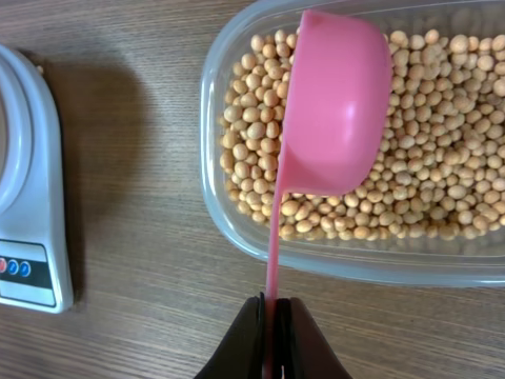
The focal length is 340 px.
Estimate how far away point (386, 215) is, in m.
0.157
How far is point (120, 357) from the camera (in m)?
0.278
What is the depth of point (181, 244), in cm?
25.0
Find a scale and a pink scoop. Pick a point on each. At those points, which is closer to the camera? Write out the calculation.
Scale: pixel (3, 247), depth ≈ 27.9 cm
Pink scoop: pixel (340, 73), depth ≈ 10.7 cm
Comparison: 10.7 < 27.9
Closer to the camera: pink scoop
